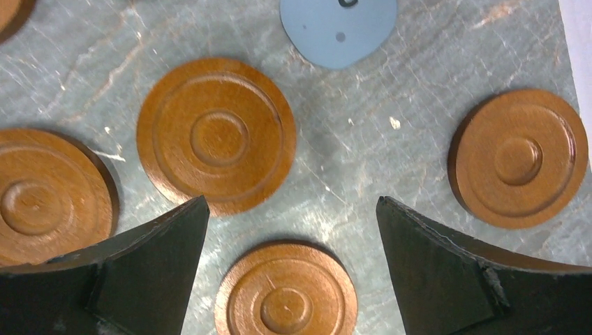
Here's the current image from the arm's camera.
grip width for the ringed brown coaster at (519, 149)	11.2 cm
viewer distance to the blue-grey coaster at (338, 29)	21.4 cm
the ringed brown coaster at (519, 149) depth from viewpoint	23.4 cm
